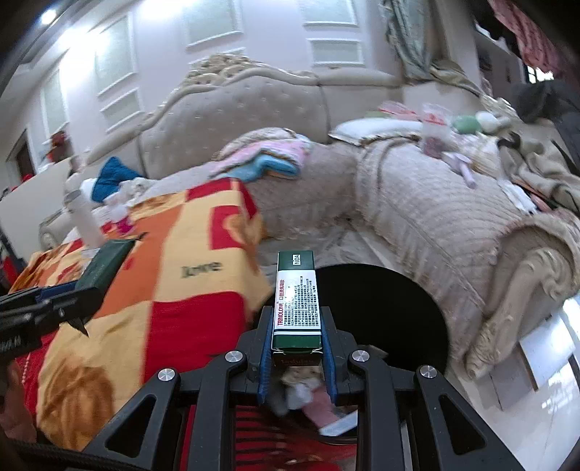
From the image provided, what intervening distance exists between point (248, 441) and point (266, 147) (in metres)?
1.067

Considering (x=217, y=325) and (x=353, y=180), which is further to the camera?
(x=353, y=180)

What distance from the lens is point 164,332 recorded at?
0.199 meters

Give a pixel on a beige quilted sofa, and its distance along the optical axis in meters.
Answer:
[417,203], 0.675 meters

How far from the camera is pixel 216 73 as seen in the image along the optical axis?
124.4 centimetres

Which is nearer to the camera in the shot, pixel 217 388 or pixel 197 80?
pixel 217 388

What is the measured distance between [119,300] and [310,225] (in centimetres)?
105.3

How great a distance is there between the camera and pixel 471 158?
0.654 meters

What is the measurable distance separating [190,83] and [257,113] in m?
0.677

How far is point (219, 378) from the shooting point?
0.067 metres

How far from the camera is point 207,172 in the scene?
3.855 ft

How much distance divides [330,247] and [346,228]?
19.6 cm

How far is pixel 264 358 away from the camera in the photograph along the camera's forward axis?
0.083 meters

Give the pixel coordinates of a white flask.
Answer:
(82,214)

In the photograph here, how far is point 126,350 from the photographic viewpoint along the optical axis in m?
0.179

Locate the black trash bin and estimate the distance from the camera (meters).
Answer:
(392, 319), 0.249 meters

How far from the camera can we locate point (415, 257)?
0.732 m

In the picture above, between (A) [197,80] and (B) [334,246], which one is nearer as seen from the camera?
(B) [334,246]

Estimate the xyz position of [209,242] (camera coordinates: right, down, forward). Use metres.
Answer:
(-0.126, -0.022, 0.329)

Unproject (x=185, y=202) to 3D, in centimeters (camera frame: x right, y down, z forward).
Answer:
(-27.0, -14.0, 51.5)
